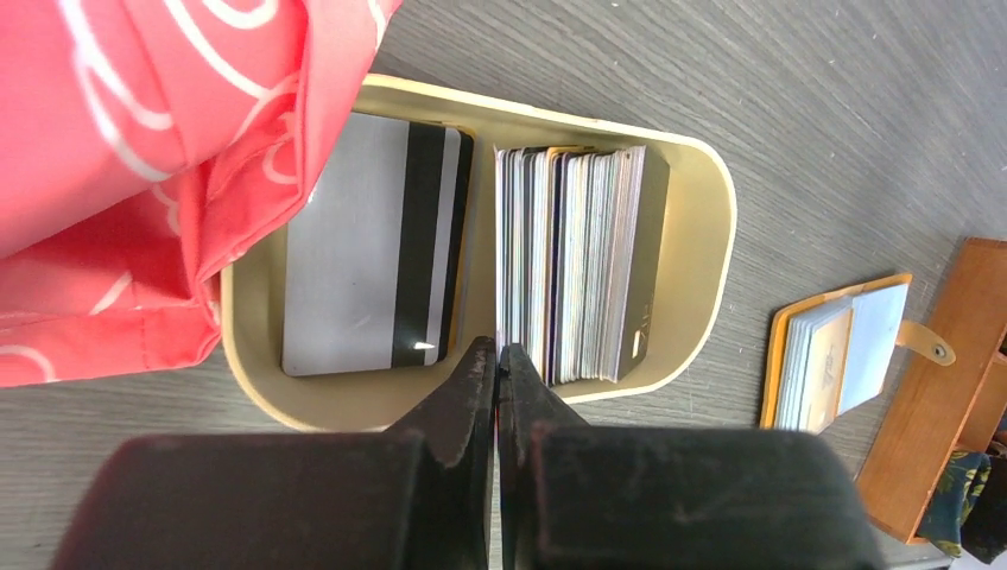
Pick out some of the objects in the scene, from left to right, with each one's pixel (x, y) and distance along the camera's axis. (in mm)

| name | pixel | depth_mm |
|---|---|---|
| red patterned cloth | [150, 144] | 80 |
| beige plastic tray | [698, 229] | 218 |
| orange card holder | [914, 336] | 396 |

